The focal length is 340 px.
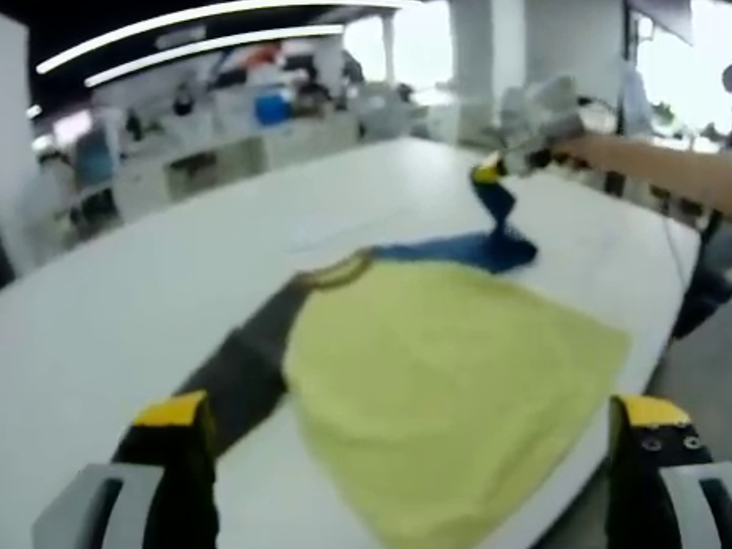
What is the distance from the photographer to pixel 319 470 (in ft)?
0.90

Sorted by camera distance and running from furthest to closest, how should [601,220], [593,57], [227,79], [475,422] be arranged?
[227,79]
[593,57]
[601,220]
[475,422]

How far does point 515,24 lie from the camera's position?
3.30m

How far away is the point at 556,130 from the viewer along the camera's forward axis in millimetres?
333

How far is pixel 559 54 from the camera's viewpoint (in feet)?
11.61

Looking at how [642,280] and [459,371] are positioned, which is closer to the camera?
[459,371]

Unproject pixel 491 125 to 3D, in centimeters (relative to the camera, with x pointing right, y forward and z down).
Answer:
(148.5, 357.4, -181.0)

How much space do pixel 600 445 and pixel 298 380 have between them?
0.32 metres

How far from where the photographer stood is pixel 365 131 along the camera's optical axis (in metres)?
2.64

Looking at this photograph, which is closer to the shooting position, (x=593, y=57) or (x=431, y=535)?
(x=431, y=535)

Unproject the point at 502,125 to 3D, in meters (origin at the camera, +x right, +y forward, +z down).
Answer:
(1.572, 3.436, -1.760)

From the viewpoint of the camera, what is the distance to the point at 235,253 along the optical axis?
64.4 cm

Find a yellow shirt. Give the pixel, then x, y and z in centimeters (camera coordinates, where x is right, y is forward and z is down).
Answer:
[444, 396], at (7.8, 32.7, 12.8)

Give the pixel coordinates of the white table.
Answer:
(81, 347)

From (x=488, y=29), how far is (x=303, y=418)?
15.466ft

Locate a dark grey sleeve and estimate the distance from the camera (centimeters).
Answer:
(229, 371), 38.5 centimeters

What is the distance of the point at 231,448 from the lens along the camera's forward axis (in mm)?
295

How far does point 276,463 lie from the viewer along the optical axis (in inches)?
11.12

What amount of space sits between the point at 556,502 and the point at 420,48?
604.1 cm

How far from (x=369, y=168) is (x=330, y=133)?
1678mm
